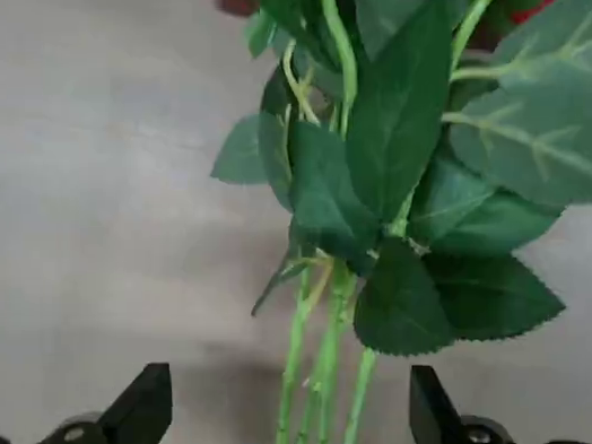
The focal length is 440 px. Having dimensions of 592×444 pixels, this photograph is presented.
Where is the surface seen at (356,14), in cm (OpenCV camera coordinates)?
(1.8, -6.1, 12.9)

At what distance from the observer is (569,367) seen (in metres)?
0.19

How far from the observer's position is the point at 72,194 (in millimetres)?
196

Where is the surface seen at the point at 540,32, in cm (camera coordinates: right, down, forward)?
(6.0, -4.7, 10.6)

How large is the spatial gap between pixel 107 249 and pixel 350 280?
0.11 meters

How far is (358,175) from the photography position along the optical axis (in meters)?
0.13

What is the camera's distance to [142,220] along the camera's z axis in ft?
0.64

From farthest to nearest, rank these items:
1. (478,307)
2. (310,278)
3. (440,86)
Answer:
(310,278) → (478,307) → (440,86)

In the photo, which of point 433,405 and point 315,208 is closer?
point 433,405

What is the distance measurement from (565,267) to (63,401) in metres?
0.23

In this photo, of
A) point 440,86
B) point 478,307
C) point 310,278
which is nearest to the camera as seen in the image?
point 440,86

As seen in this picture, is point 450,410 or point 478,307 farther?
point 478,307

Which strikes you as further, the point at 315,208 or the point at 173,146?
the point at 173,146

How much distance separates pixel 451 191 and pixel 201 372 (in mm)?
135

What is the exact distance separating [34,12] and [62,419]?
0.18 metres

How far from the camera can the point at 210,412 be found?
7.70 inches

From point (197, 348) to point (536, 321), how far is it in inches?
5.40

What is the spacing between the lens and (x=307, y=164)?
0.453ft

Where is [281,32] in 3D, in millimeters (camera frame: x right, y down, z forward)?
(-6, -80, 185)

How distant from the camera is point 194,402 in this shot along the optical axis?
196mm

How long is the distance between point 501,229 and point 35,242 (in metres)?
0.19

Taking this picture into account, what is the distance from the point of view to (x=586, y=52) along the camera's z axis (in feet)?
0.33

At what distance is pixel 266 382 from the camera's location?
195mm
